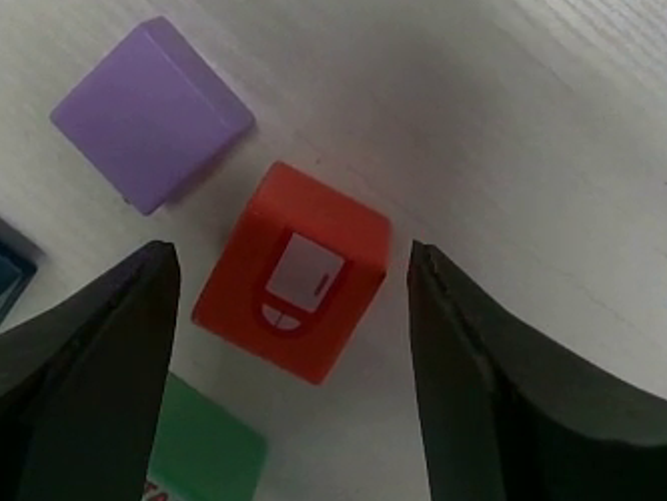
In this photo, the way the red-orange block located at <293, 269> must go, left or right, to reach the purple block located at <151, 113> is left.
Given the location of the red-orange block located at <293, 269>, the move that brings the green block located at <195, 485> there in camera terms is 2.2 centimeters to the right, 5.0 centimeters up and 2.1 centimeters back.
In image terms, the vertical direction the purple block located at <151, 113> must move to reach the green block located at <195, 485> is down.
